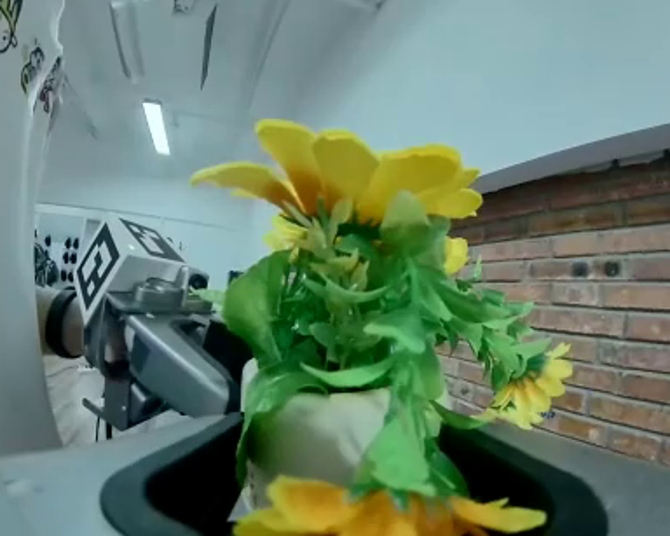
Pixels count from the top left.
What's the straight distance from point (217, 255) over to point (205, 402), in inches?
168.3 inches
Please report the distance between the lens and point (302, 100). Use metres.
2.217 metres
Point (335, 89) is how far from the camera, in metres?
1.546 metres
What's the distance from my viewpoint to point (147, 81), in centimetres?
209.6 centimetres
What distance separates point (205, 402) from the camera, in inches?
4.1 inches
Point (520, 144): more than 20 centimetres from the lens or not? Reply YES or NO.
YES
